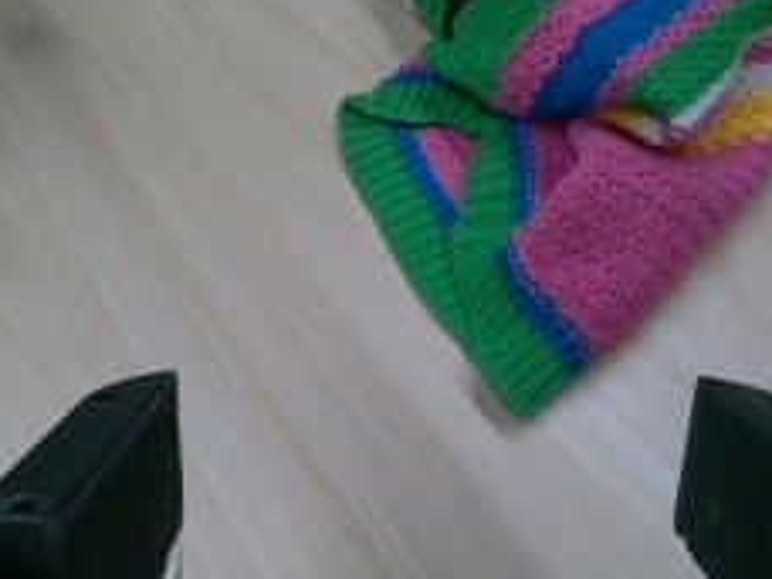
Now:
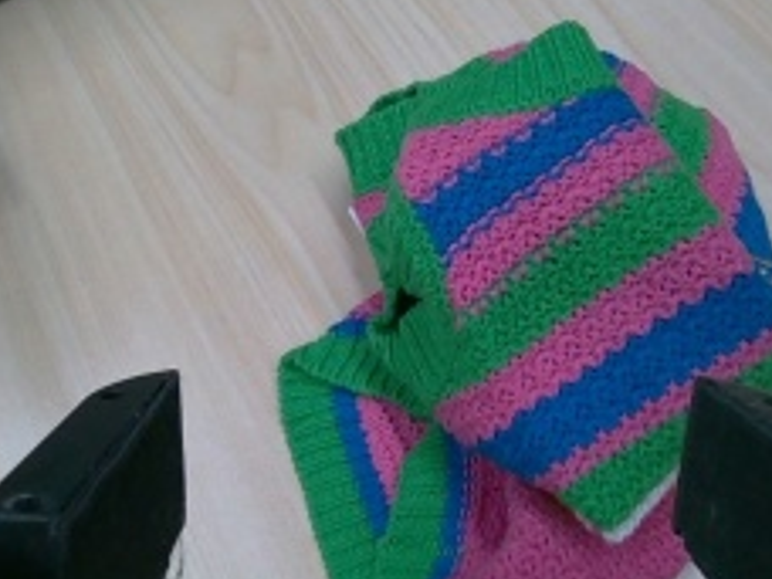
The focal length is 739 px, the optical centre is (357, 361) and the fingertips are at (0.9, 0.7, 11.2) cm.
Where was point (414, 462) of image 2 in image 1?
[477, 158]
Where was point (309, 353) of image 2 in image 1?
[364, 98]
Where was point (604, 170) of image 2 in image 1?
out of view
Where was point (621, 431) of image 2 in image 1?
[675, 24]
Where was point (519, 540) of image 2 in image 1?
[593, 150]
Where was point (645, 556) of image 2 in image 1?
[711, 173]
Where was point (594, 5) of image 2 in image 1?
out of view
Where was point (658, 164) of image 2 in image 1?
out of view
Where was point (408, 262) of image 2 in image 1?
out of view
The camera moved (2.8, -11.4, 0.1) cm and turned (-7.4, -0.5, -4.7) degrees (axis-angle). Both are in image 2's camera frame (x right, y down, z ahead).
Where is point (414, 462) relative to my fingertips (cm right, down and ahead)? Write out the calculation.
Same point in image 1: (477, 158)
Lens distortion: small
Without the rotation = (477, 158) rotated by (7.4, 0.5, 4.7) degrees = (510, 62)
Parallax in y = 62 − 462 = -400 px
Pixels from centre = 62 − 361 = -299 px
Depth = (focal length × move down − pixels from centre × move ahead) / parallax = (739 × (-11.4) − (-299) × 0.1) / (-400) = (-8424.6 − (-29.9)) / (-400) = -8394.7 / (-400) = 21.0 cm
Right of the camera = (x − centre x) × depth / focal length = (414 − 357) × 21.0 / 739 = 1.6 cm
Down from the camera = (y − centre y) × depth / focal length = (462 − 361) × 21.0 / 739 = 2.9 cm
Offset = (right, down, depth) − fingertips = (1.6, 2.9, 21.0) − (0.9, 0.7, 11.2) = (0.7, 2.2, 9.8) cm
If I closed now, would that point be between the fingertips? no
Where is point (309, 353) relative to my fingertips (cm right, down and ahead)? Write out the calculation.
Same point in image 1: (364, 98)
Lens distortion: small
Without the rotation = (364, 98) rotated by (7.4, 0.5, 4.7) degrees = (398, -13)
Parallax in y = -13 − 353 = -366 px
Pixels from centre = -13 − 361 = -374 px
Depth = (focal length × move down − pixels from centre × move ahead) / parallax = (739 × (-11.4) − (-374) × 0.1) / (-366) = (-8424.6 − (-37.4)) / (-366) = -8387.2 / (-366) = 22.9 cm
Right of the camera = (x − centre x) × depth / focal length = (309 − 357) × 22.9 / 739 = -1.5 cm
Down from the camera = (y − centre y) × depth / focal length = (353 − 361) × 22.9 / 739 = -0.2 cm
Offset = (right, down, depth) − fingertips = (-1.5, -0.2, 22.9) − (0.9, 0.7, 11.2) = (-2.4, -0.9, 11.7) cm
If I closed now, would that point be between the fingertips? no
